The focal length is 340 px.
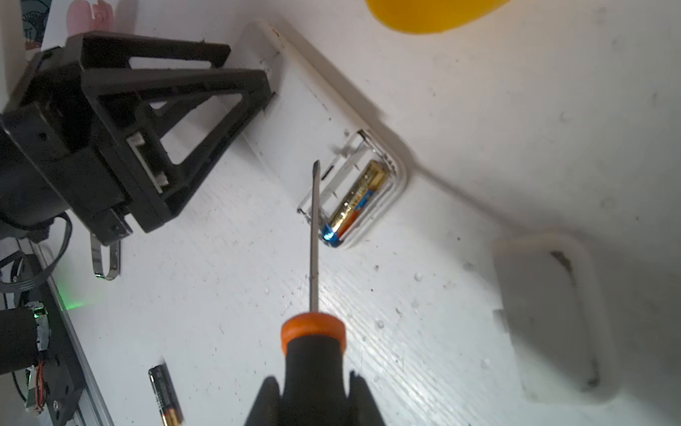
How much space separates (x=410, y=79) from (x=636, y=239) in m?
0.099

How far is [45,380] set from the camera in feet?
1.151

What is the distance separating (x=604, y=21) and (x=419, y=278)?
0.109 metres

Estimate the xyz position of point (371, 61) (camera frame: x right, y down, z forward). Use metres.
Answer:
(0.015, -0.070, 0.166)

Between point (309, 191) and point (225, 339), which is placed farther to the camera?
point (225, 339)

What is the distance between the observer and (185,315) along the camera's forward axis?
0.243 meters

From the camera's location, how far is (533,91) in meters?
0.132

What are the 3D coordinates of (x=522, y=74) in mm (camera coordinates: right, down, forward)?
(69, -50, 134)

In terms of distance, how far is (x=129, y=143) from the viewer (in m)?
0.132

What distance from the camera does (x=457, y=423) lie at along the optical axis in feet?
0.483

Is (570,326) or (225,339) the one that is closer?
(570,326)

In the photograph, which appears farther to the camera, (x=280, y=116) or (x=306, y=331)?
(x=280, y=116)

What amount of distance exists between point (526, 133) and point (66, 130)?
0.184 meters

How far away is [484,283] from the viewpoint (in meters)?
0.142

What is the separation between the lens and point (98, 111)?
0.399 ft

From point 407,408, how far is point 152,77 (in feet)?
0.567

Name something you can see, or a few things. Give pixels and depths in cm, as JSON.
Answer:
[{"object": "orange-and-black screwdriver", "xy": [312, 352], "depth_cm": 8.6}, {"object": "white remote control", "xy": [314, 111], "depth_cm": 16.5}, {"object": "batteries", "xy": [355, 200], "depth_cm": 15.6}]

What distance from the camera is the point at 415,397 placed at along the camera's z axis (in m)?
0.156
